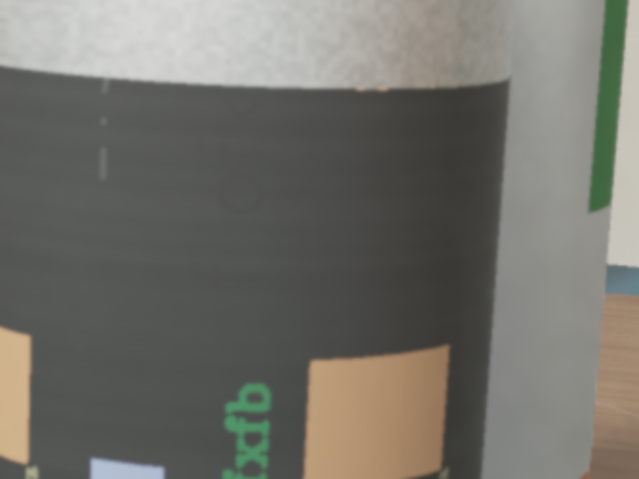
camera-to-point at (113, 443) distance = 20.8 cm
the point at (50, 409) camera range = 21.1 cm
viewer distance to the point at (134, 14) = 20.0 cm
